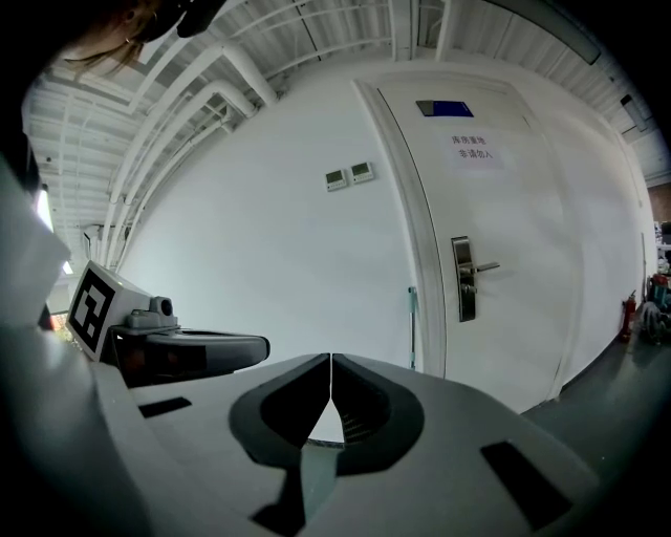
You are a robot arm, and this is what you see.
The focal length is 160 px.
Prompt: Tell me which of the point at (463, 160) and the point at (222, 304) is more distant from the lens. Tell me briefly.
Response: Farther: the point at (222, 304)

Prompt: Looking at this photo, what's the depth of the point at (470, 302)? In mm, please. Answer in a sentence.
Response: Its depth is about 525mm.

Prompt: what is distance of the point at (418, 181) to the camera
In mm, please. Tell me briefly.
Response: Looks like 550mm.

Prompt: How far back from the lens is the point at (234, 310)? In mm, please. Tell me briefly.
Response: 815mm.

Prompt: Find the real distance, not the image one, between the point at (234, 310) and the point at (222, 304). In mm, please. Tell me briefly.
Response: Roughly 109mm in a straight line.

Prompt: For this image, determine the depth of the point at (239, 315). In mm, please. Tell me briefly.
Response: About 804mm from the camera.

Prompt: camera to the point at (229, 304) distance pls
In mm, please. Tell me briefly.
Response: 825mm, roughly.

